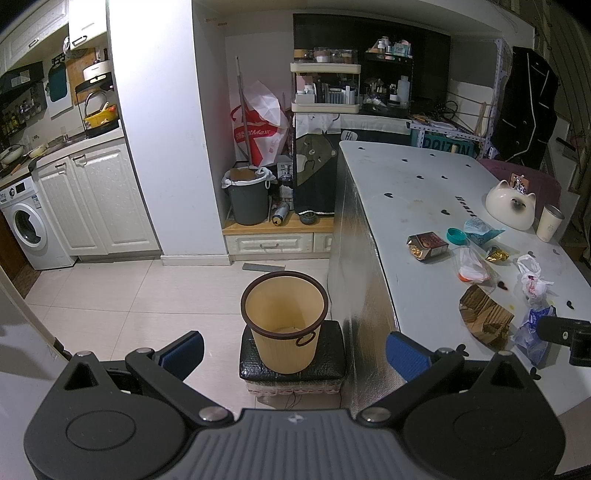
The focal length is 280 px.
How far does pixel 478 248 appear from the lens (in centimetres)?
56.6

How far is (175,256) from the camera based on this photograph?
5.245 ft

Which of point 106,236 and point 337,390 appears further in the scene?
point 106,236

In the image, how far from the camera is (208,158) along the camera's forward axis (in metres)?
1.189

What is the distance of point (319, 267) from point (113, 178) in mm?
1299

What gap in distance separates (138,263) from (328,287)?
1.264 m

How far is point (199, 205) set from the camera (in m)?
1.365

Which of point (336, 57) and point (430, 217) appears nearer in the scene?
point (430, 217)

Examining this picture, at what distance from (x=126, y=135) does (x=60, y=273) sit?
4.412 feet

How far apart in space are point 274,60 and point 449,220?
1.336m

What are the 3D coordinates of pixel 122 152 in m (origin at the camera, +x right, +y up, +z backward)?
(-0.904, 0.614, -1.138)

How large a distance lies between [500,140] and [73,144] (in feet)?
7.598

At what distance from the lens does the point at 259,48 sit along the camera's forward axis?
1.196 meters

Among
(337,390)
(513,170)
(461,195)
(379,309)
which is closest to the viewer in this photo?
(379,309)

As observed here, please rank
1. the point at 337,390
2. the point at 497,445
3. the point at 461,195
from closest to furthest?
the point at 497,445, the point at 461,195, the point at 337,390

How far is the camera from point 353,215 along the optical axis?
0.808 metres

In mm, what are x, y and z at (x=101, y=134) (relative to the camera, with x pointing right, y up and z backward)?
(-1020, 713, -1056)

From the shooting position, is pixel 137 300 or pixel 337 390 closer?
pixel 337 390

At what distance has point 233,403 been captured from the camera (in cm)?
101.6

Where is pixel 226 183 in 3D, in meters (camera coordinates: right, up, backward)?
(-0.347, 0.440, -1.324)

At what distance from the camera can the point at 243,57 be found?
1233mm

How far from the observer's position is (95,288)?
149.4 centimetres

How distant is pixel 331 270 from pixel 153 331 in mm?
966
